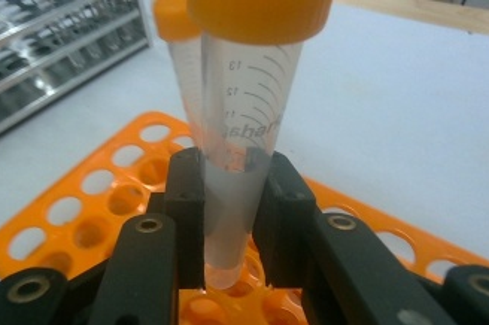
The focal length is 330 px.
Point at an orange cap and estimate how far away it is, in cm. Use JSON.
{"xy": [245, 21], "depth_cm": 5.0}
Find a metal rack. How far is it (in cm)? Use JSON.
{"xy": [15, 52], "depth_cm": 27.0}
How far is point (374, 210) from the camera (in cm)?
14.3
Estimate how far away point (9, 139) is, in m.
0.28
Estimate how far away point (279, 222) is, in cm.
7.9
